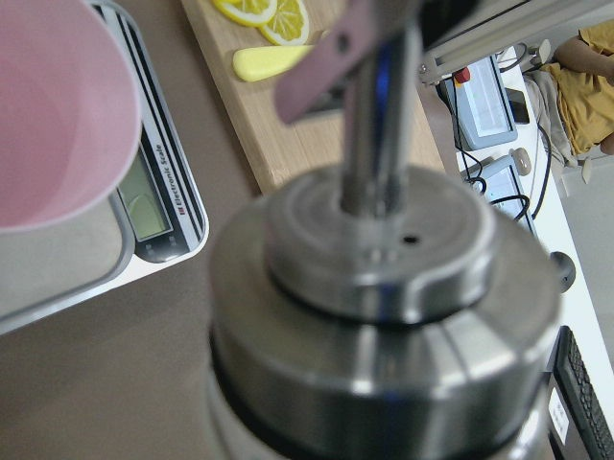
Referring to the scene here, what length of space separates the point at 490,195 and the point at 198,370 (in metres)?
0.649

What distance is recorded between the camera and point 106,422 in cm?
22.7

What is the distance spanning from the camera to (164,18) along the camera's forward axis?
28.8cm

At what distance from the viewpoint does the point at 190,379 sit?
26.2 cm

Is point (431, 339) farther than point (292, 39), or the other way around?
point (292, 39)

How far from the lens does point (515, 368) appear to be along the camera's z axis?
108 mm

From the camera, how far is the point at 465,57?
1.533ft

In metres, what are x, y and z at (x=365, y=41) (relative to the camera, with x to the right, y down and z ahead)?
(0.012, -0.041, 0.097)

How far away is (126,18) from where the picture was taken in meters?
0.247

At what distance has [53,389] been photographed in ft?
0.700

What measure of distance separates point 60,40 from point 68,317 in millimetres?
142

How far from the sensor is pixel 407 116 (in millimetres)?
107

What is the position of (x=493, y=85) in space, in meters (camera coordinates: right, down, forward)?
(0.355, -0.274, 0.849)

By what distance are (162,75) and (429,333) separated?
0.245 meters

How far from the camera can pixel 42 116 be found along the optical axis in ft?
0.532

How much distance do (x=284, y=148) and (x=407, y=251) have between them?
8.79 inches

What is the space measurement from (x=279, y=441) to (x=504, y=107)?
2.924ft

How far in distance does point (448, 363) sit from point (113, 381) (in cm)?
19.4

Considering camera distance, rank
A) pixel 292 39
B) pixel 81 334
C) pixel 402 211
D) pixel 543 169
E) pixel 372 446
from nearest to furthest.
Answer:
1. pixel 372 446
2. pixel 402 211
3. pixel 81 334
4. pixel 292 39
5. pixel 543 169

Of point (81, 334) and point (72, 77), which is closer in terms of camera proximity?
point (72, 77)

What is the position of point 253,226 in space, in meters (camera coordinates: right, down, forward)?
(-0.017, -0.001, 0.138)

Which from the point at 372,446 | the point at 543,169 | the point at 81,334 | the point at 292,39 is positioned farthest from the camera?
the point at 543,169
